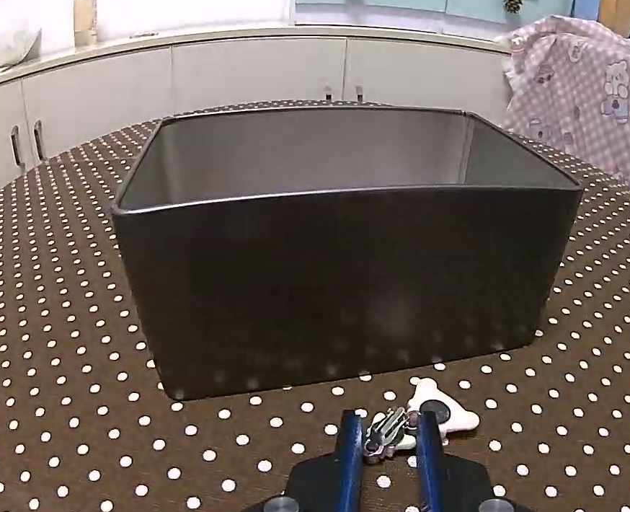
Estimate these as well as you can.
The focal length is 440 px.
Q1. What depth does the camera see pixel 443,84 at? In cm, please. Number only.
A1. 95.9

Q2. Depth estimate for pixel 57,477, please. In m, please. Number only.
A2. 0.108

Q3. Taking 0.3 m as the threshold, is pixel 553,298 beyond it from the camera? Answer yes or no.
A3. no

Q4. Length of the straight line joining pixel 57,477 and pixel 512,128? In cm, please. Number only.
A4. 111.8

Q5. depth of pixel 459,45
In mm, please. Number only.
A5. 910

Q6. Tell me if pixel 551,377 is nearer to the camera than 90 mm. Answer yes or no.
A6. no

